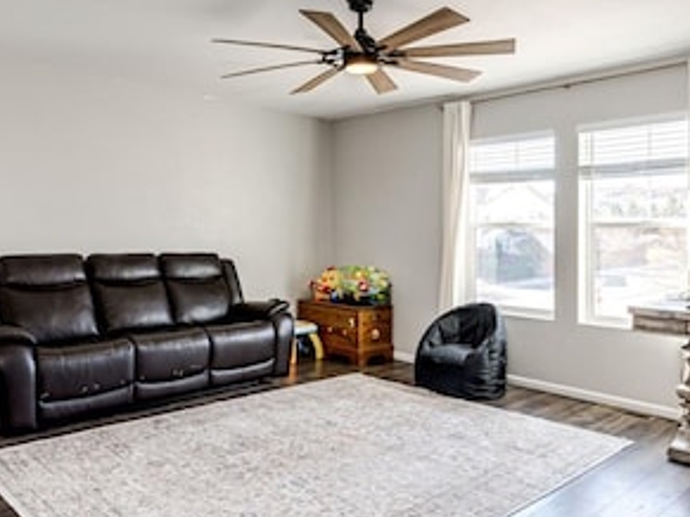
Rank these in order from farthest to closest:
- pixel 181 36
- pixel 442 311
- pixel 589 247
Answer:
pixel 442 311, pixel 589 247, pixel 181 36

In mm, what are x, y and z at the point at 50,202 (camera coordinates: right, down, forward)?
(-2413, -467, 4934)

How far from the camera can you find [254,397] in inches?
187

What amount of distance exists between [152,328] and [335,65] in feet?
8.87

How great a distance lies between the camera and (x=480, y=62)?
4.46 meters

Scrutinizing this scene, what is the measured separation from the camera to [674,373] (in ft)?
14.1

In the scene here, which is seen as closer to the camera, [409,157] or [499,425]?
[499,425]

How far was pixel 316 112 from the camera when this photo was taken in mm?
6508

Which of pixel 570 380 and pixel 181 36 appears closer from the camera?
pixel 181 36

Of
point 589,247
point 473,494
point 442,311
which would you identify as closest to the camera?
point 473,494

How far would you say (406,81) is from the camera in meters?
5.08

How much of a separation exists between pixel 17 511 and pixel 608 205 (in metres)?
4.37

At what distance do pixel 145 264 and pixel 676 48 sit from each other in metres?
4.45

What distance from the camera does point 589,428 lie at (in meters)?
4.07

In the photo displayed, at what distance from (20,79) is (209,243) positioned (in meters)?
2.16

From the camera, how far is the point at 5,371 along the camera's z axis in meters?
3.72

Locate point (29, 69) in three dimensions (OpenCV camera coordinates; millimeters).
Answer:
(-2511, -1513, 4752)

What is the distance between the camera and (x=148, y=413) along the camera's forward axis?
4310 millimetres

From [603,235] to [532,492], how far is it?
2440 mm

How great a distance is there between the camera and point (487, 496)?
9.86ft

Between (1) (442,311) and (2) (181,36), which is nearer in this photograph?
(2) (181,36)

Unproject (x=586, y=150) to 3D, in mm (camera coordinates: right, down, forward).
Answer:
(1973, -883, 4767)

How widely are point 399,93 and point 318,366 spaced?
109 inches
